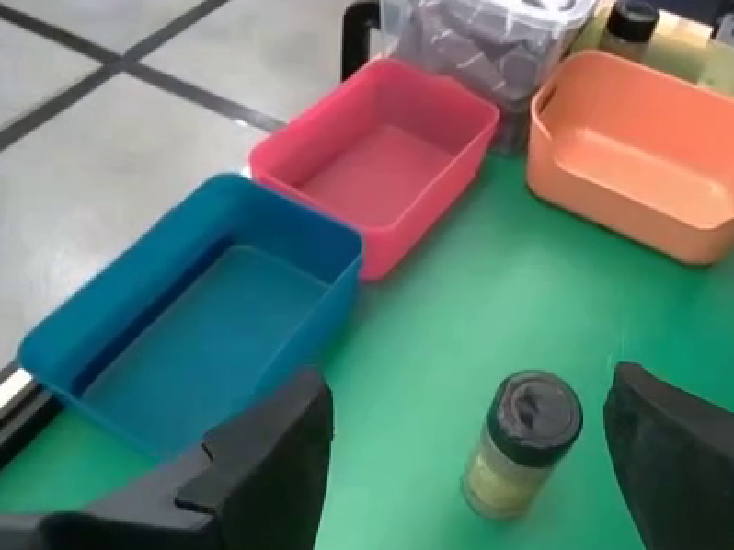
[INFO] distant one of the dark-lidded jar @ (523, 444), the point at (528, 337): the point at (528, 337)
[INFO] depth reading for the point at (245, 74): 218 cm
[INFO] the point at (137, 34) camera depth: 232 cm
